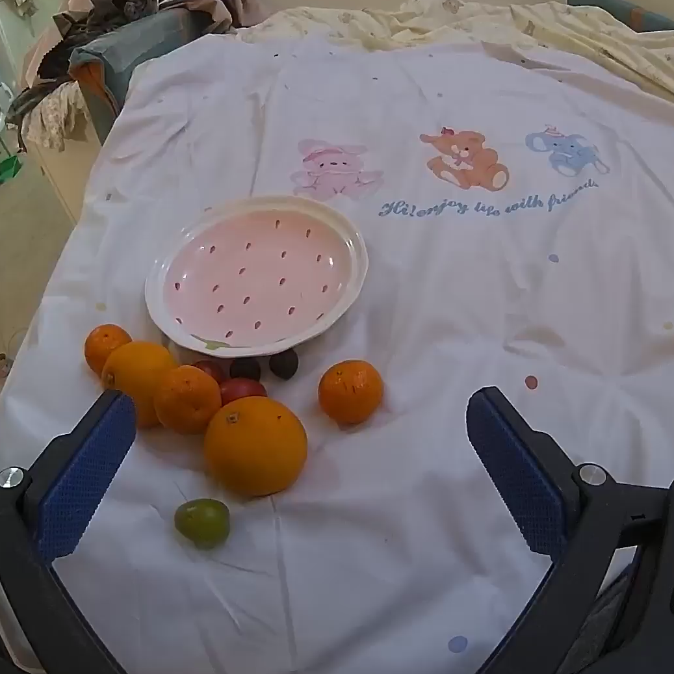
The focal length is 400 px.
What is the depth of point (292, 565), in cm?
18.1
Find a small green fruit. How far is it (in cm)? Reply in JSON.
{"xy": [202, 523], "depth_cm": 18.9}
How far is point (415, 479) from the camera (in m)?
0.204
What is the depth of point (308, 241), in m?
0.397
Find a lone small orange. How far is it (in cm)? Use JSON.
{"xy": [349, 392], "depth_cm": 24.7}
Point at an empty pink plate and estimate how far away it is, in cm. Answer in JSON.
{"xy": [254, 275], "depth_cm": 37.9}
